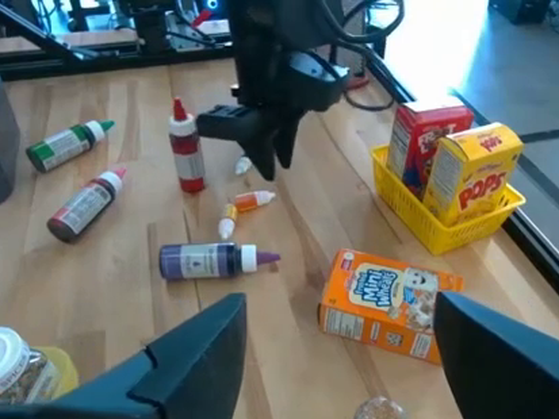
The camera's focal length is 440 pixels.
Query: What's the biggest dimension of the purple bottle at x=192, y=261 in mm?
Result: 118
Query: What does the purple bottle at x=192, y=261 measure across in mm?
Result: 32
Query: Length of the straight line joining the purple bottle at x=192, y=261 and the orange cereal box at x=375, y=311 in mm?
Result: 184
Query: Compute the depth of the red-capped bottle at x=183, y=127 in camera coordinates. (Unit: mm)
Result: 488
